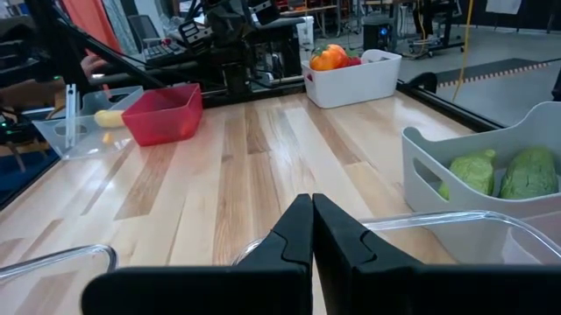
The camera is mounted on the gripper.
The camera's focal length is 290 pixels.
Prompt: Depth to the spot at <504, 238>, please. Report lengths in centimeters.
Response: 19.6 cm

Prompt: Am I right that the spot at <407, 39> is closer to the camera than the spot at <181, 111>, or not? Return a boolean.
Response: False

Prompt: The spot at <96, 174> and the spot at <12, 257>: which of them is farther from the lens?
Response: The spot at <96, 174>

